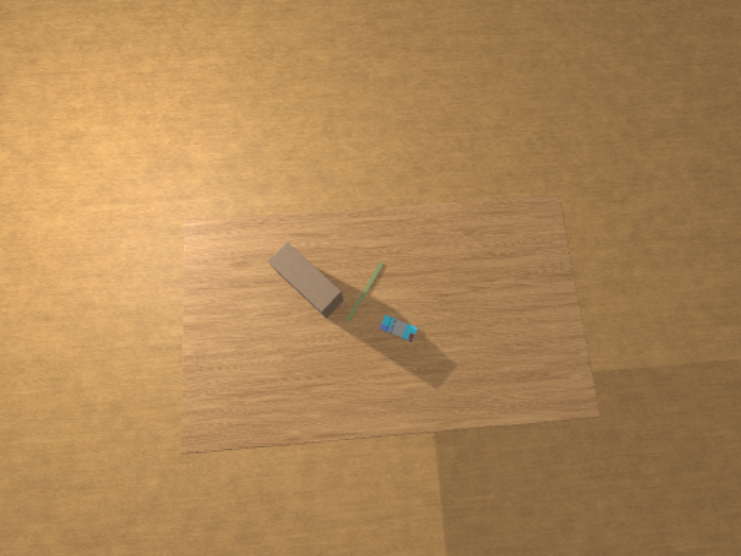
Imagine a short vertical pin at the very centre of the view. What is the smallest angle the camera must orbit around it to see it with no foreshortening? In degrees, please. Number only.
78
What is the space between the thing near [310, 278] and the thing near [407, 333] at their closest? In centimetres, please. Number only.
9.5
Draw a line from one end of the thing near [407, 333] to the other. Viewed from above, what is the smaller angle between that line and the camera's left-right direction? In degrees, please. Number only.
22
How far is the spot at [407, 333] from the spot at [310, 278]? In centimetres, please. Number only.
24.4
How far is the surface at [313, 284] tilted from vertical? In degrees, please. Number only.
90
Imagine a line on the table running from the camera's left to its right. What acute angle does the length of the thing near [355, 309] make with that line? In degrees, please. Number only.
60
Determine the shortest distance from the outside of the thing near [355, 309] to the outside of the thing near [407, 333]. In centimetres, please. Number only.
5.9
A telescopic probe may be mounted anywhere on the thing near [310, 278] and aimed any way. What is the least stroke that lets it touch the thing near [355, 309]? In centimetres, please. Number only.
2.6
